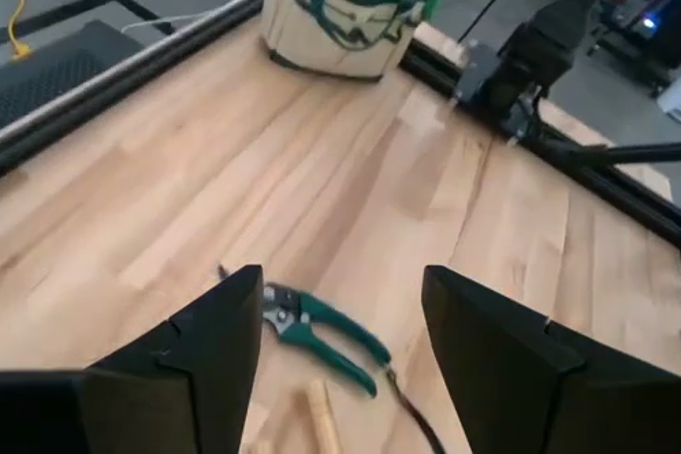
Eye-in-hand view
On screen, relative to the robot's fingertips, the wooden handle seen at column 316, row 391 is lower.
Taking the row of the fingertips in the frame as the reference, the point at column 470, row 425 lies below it.
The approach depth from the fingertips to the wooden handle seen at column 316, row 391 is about 174mm.
